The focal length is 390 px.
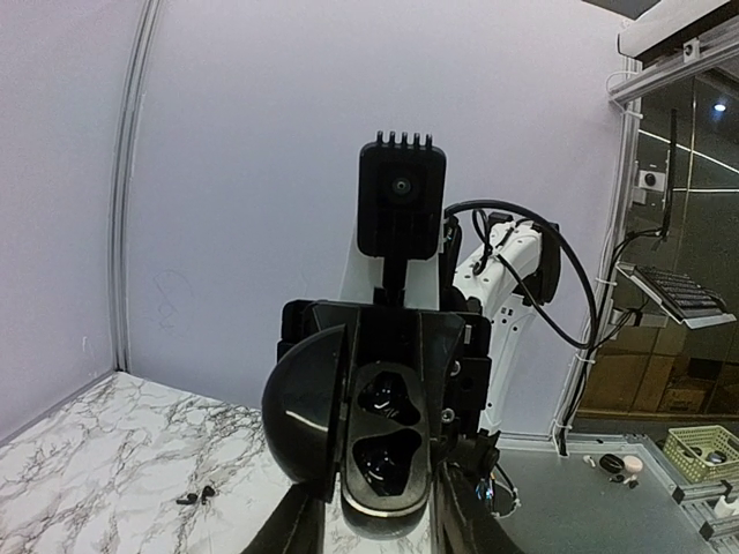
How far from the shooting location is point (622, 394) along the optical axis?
2.41m

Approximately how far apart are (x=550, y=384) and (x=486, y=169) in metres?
0.45

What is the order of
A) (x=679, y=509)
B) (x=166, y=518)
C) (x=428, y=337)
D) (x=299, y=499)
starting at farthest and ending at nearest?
(x=679, y=509), (x=166, y=518), (x=428, y=337), (x=299, y=499)

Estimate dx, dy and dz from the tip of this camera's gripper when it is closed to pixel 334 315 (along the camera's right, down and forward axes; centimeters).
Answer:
(-1.8, -4.1, 6.6)

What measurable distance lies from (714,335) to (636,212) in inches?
109.62

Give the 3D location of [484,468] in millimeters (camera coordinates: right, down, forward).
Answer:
(152, 259, 495)

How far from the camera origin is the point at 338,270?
726mm

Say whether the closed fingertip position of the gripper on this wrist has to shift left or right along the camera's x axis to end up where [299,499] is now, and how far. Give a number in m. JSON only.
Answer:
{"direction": "left", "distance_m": 0.018}

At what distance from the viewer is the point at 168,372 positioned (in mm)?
806

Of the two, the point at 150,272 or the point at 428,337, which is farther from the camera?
the point at 150,272

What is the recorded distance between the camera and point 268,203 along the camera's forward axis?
0.71 metres

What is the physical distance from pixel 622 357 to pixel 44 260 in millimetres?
3034

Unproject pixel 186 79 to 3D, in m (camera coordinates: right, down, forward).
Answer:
(-0.401, -0.434, 0.677)

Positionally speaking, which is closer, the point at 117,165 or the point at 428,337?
the point at 428,337

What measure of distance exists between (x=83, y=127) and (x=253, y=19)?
406mm

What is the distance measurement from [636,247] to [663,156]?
7.58 inches

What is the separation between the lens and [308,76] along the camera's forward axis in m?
0.66

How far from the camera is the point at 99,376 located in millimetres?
709

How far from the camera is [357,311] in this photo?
16.1cm

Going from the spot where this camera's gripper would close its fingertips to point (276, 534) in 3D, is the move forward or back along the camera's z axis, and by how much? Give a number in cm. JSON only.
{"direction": "back", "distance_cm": 3.0}

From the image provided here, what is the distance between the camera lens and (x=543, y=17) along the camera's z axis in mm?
589

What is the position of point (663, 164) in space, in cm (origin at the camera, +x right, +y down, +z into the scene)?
(55.5, -23.3, 58.9)

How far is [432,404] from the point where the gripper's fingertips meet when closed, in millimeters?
30

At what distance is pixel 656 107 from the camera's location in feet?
1.78

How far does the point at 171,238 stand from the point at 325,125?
399mm

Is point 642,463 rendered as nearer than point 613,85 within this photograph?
No

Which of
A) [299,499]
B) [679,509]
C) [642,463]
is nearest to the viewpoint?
[299,499]
